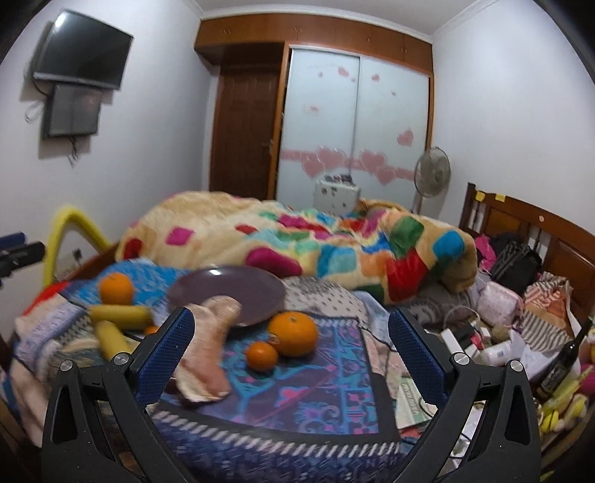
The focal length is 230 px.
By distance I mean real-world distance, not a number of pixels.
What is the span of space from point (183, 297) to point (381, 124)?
2.228m

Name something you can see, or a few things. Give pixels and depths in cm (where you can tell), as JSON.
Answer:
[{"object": "plate", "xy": [228, 291]}, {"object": "sock-like cloth", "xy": [206, 349], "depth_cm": 21.4}]

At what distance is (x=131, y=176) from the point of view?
1402 millimetres

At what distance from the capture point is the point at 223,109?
2.449 m

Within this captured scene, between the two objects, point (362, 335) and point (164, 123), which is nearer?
point (362, 335)

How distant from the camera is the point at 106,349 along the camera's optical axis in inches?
7.05

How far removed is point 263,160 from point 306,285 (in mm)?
2507

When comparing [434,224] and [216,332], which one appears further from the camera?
[434,224]

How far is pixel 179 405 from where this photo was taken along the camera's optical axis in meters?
0.166

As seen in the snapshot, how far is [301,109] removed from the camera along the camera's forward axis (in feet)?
6.240

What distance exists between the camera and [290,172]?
2128 mm

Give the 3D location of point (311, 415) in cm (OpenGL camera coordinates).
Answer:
(2.0, -16.6, -18.1)

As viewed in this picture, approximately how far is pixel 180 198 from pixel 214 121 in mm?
2206

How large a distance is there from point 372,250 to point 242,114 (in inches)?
100.12

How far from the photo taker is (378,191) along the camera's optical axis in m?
2.080

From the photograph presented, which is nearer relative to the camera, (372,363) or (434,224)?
(372,363)

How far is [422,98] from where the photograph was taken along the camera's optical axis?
1.690 meters

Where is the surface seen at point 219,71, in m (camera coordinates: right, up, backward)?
(-0.917, 2.272, -2.242)
